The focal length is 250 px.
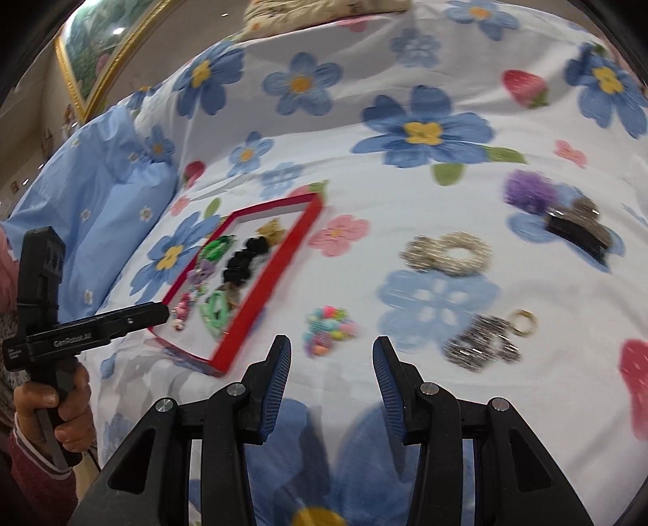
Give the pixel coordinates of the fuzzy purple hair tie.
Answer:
(526, 189)

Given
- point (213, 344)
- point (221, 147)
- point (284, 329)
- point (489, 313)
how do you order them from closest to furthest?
point (489, 313)
point (284, 329)
point (213, 344)
point (221, 147)

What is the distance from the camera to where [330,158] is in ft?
1.506

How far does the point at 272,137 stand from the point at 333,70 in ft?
0.747

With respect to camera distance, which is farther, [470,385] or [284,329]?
[284,329]

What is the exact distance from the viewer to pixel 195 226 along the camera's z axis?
0.525 metres

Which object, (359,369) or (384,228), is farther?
(384,228)

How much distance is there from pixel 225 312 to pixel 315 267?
11.9cm

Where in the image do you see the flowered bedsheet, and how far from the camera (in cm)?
(405, 73), 38.0 cm

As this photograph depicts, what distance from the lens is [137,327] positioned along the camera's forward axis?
15.0 centimetres

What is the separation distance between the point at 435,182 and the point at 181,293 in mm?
440

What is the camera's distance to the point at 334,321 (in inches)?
9.11

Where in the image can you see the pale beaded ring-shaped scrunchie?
(450, 252)

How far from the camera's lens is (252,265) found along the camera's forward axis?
1.114 ft

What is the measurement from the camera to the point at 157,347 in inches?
11.62

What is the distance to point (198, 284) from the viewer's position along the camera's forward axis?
38.0cm

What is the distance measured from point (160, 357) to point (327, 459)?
0.251 meters

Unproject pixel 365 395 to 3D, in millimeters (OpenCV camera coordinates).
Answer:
(27, 87, 168)

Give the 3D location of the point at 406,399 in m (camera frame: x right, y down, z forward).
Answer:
(0.026, 0.041, 0.074)

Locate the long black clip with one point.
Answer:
(577, 232)

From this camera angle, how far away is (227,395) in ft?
0.236
